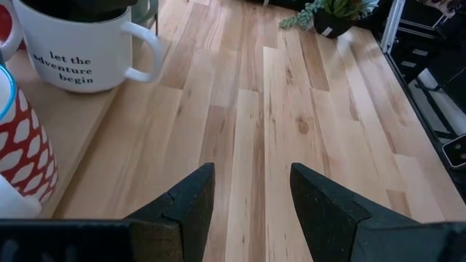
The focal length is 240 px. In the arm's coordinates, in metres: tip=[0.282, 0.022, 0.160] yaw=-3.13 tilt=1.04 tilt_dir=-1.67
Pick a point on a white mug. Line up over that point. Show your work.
White mug: at (80, 52)
Spot straight below the gripper: (214, 255)
Offset right in the picture ~ -0.146 m
Offset up in the picture ~ 0.142 m
Picture right, in the arm's axes = (cos(yaw), sin(yaw)) = (cos(-3.13), sin(-3.13)) = (-1.000, -0.012)
Picture up, in the arm's axes = (-sin(yaw), cos(yaw)) = (0.012, -1.000)
Move = offset right * picture right + offset up * picture up = -0.146 * (-1.000, -0.012) + 0.142 * (0.012, -1.000) = (0.148, -0.140) m
Target = tip + move = (0.282, 0.022) + (0.148, -0.140) = (0.430, -0.118) m
Distance to move = sqrt(0.148**2 + (-0.140)**2) = 0.204 m
Lined up before moving (within 0.02 m)? 0.204 >= 0.02, so no
